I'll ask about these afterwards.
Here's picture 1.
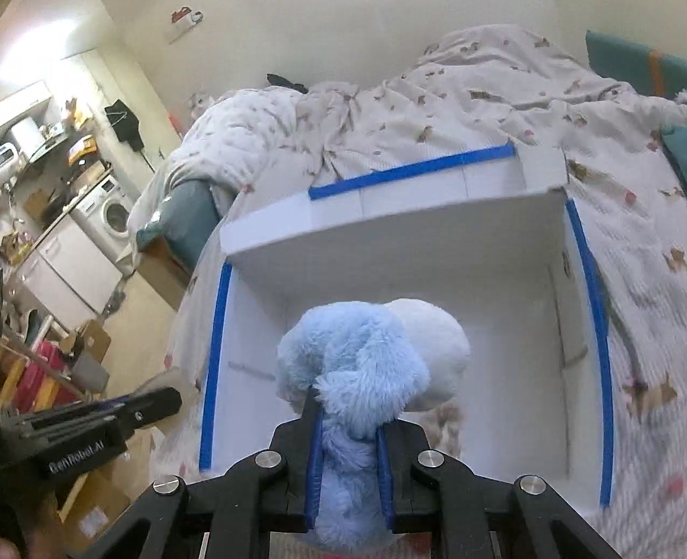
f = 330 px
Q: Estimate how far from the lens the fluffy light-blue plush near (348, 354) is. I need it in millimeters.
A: Roughly 106mm
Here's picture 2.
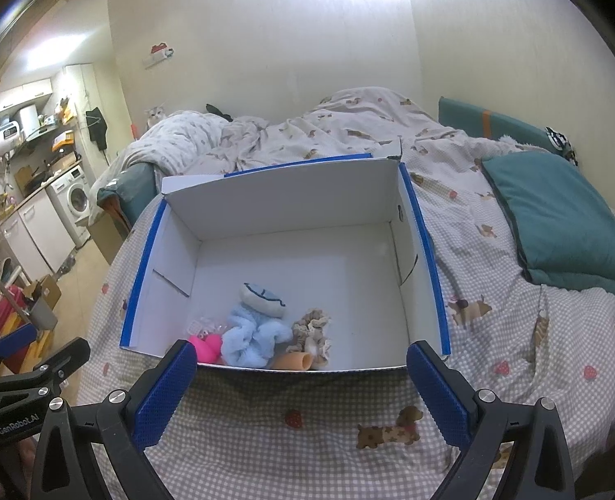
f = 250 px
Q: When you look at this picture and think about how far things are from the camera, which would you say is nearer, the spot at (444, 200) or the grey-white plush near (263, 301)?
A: The grey-white plush near (263, 301)
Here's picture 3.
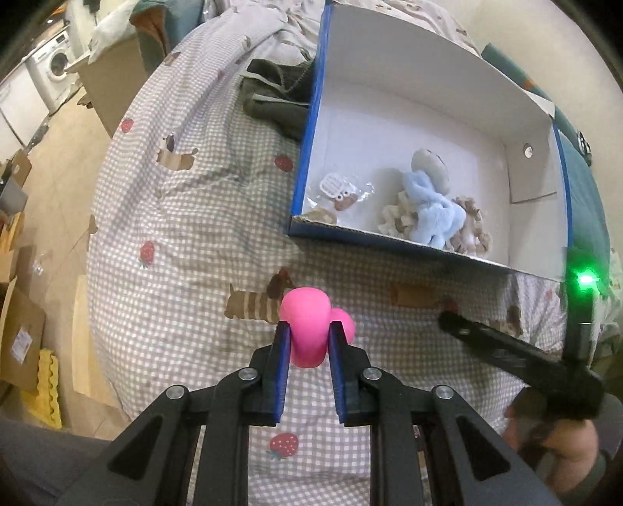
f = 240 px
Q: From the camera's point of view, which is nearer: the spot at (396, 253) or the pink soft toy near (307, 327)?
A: The pink soft toy near (307, 327)
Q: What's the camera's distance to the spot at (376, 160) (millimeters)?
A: Roughly 249mm
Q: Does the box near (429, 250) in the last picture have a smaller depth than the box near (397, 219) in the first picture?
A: Yes
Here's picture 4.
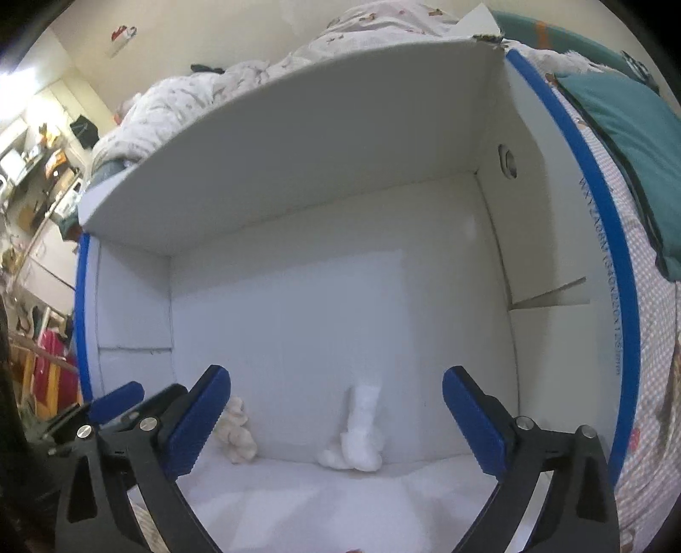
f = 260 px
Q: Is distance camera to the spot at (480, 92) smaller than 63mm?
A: No
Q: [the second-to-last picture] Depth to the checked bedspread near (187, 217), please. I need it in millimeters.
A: Roughly 217mm
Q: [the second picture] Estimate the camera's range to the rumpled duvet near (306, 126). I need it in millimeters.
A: Roughly 1119mm
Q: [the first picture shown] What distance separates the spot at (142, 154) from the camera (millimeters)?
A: Roughly 2771mm
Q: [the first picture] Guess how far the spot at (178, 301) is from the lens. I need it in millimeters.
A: Roughly 1034mm
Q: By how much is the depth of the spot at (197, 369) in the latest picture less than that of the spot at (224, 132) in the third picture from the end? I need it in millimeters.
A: 982mm
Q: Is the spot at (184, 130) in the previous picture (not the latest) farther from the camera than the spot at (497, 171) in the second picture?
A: No
